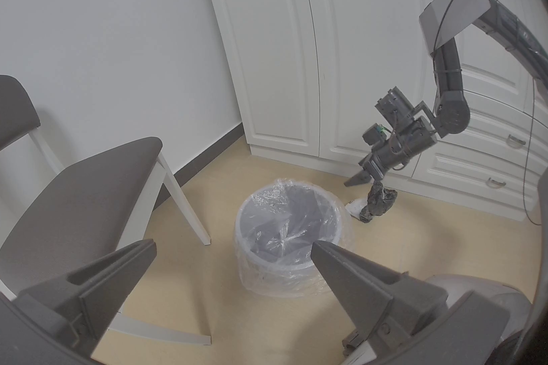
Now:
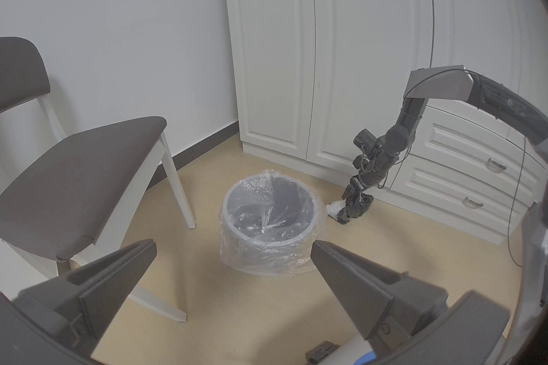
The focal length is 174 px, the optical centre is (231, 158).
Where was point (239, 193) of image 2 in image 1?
[252, 209]
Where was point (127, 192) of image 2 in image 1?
[123, 239]
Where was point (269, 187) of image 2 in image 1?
[284, 197]
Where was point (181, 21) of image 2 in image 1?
[166, 28]
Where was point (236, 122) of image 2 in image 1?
[240, 124]
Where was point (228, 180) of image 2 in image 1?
[239, 188]
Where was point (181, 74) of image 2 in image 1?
[175, 83]
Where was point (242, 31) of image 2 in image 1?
[232, 29]
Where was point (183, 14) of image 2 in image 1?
[168, 20]
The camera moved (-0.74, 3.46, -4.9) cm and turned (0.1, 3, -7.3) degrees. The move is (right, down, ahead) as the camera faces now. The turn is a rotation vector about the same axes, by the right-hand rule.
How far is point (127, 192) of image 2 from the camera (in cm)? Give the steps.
Match in image 1: (123, 239)
Lens distortion: too large to triangulate
Depth ≈ 22.7 cm
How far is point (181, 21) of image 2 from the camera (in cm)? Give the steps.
Match in image 1: (166, 28)
Lens distortion: too large to triangulate
Depth ≈ 71.1 cm
